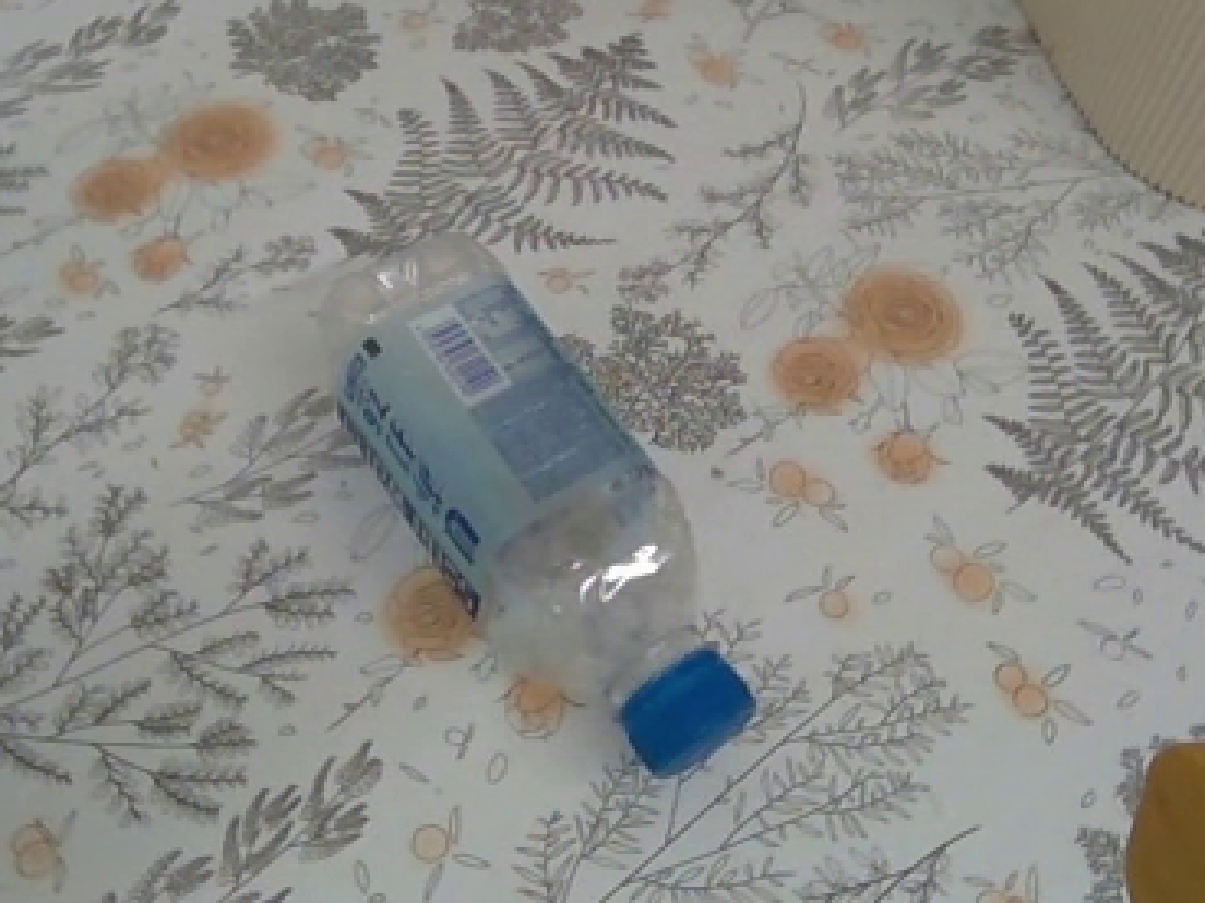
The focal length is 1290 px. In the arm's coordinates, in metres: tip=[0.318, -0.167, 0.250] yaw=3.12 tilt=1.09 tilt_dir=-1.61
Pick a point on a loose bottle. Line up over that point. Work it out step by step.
Loose bottle: pixel (505, 485)
Going straight down, the gripper lands: below the image
Error right in the image ≈ -0.001 m
Error up in the image ≈ 0.141 m
Image right, in the arm's axes = (cos(yaw), sin(yaw)) = (cos(3.12), sin(3.12)) = (-1.000, 0.022)
Image up, in the arm's axes = (-sin(yaw), cos(yaw)) = (-0.022, -1.000)
Move = error right * image right + error up * image up = -0.001 * (-1.000, 0.022) + 0.141 * (-0.022, -1.000) = (-0.002, -0.141) m
Goal = tip + move = (0.318, -0.167) + (-0.002, -0.141) = (0.316, -0.308) m
Length of the move = sqrt((-0.002)^2 + (-0.141)^2) = 0.141 m
Already lined up (within 0.02 m)? 0.141 >= 0.02, so no
